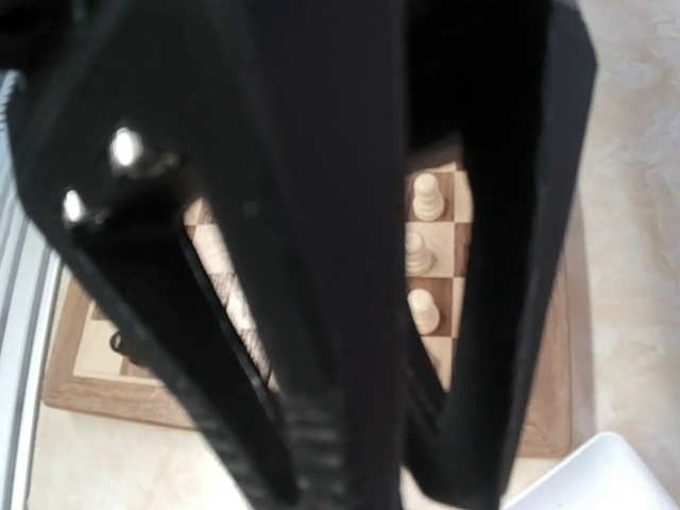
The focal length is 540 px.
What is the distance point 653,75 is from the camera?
31.1 centimetres

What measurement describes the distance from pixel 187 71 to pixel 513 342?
58mm

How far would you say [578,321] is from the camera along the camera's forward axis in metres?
0.26

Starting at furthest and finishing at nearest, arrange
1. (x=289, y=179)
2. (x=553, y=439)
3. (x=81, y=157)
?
(x=553, y=439) > (x=81, y=157) > (x=289, y=179)

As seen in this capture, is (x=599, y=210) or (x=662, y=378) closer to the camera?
(x=662, y=378)

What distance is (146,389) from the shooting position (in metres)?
0.28

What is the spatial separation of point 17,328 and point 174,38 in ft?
1.24

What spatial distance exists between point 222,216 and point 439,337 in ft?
0.72

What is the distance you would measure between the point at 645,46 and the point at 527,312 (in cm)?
34.2

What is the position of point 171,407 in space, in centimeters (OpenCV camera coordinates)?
(-8.5, 7.9, 27.0)

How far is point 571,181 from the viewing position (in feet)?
0.25

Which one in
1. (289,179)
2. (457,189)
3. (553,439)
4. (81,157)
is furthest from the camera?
(457,189)

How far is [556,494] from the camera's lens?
231mm

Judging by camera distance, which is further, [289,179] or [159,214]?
[159,214]

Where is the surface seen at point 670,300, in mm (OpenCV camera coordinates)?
(176, 23, 256)

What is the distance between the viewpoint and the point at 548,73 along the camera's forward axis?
6.8cm

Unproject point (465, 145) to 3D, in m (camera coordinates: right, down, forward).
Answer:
(0.019, -0.016, 0.078)

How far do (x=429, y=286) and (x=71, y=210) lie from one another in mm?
212

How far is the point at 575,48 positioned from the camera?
72mm

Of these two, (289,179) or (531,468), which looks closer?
(289,179)

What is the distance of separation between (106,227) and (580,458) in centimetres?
21.9

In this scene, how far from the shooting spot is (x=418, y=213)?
0.909 ft

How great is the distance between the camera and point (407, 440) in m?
0.09
